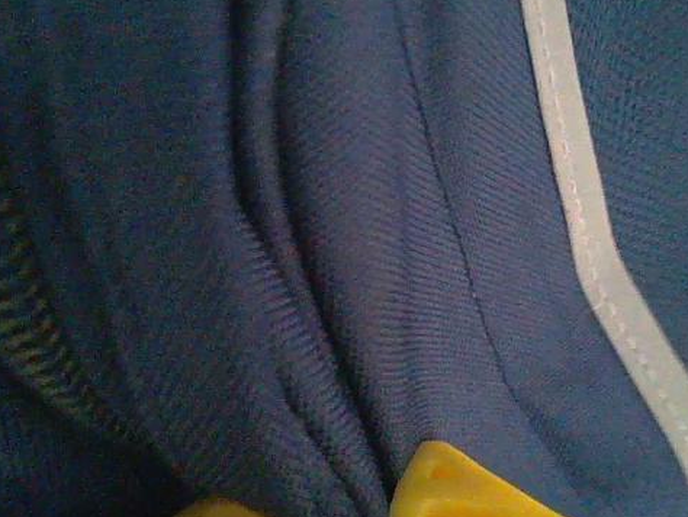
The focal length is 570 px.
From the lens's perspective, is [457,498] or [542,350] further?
[542,350]

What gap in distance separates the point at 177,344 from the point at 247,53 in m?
0.032

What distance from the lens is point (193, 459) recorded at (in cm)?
6.6

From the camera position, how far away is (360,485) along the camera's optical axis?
0.072 m

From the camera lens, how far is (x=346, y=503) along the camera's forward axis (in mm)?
70

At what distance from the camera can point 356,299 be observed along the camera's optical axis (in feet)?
0.238

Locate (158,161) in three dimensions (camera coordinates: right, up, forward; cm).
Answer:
(-1.9, 1.0, 5.8)

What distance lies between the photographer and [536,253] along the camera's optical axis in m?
0.110

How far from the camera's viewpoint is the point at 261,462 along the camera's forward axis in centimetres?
6.3

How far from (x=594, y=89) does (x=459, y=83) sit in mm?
37

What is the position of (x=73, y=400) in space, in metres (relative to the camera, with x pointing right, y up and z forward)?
(-0.032, -0.017, 0.068)

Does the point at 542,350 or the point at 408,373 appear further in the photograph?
the point at 542,350

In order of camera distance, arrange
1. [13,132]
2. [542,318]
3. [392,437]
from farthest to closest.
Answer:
1. [542,318]
2. [392,437]
3. [13,132]

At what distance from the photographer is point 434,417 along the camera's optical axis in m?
0.088

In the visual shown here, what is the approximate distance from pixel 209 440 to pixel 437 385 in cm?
3.8

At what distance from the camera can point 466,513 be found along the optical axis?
71 mm

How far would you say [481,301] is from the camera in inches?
4.00

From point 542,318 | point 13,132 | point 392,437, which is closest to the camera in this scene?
point 13,132

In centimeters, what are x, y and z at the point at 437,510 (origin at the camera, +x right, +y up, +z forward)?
(1.2, -3.2, 7.1)

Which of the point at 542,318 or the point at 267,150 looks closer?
the point at 267,150

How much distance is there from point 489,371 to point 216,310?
61 mm

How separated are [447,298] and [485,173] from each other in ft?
0.075

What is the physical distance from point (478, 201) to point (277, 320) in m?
0.047
